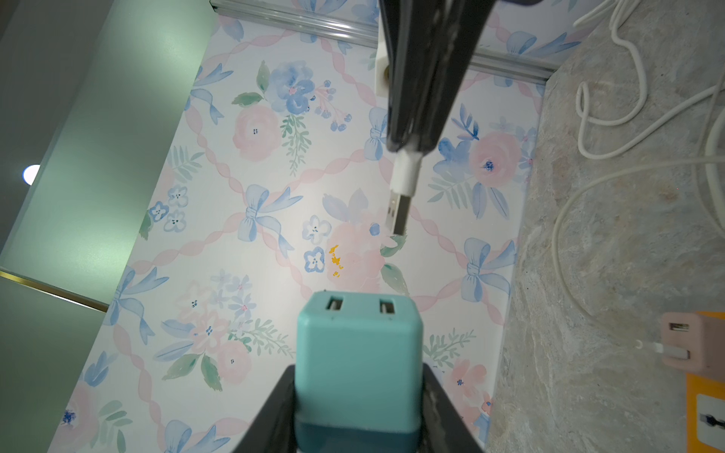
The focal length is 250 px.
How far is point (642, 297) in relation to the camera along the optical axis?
0.974 feet

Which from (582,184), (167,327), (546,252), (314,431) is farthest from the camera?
(167,327)

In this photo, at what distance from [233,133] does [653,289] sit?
0.84 m

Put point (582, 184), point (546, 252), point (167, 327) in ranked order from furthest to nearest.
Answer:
point (167, 327) → point (546, 252) → point (582, 184)

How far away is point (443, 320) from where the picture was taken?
0.59 meters

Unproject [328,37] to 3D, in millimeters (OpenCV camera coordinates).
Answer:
(-81, -505, 708)

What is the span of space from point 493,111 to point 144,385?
3.541ft

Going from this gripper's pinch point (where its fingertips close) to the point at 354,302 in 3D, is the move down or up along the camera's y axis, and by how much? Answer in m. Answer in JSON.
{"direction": "up", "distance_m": 0.027}

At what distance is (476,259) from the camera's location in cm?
61.2

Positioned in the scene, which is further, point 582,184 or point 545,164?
point 545,164

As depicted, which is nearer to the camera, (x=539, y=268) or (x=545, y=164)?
(x=539, y=268)

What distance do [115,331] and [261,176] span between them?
19.82 inches

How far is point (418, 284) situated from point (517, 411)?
0.917 ft

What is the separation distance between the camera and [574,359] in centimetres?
36.6

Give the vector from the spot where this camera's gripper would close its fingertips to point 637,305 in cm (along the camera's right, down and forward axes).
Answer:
(33.3, 3.2, 20.5)

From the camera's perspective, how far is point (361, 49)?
0.70 metres

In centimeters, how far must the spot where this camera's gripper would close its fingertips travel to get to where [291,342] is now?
56.6

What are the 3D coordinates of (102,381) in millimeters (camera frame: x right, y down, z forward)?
(-612, 339, 608)

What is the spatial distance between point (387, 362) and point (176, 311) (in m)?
0.72

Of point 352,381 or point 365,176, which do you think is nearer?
point 352,381

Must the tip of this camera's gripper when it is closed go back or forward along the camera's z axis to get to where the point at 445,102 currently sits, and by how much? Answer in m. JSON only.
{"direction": "back", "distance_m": 0.028}

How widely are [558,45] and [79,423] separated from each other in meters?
1.40

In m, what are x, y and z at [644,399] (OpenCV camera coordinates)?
(0.308, 0.169, 0.270)

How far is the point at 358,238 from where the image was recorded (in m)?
0.64

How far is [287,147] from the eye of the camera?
674 millimetres

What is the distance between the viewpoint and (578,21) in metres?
0.54

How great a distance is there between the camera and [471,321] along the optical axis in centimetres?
58.9
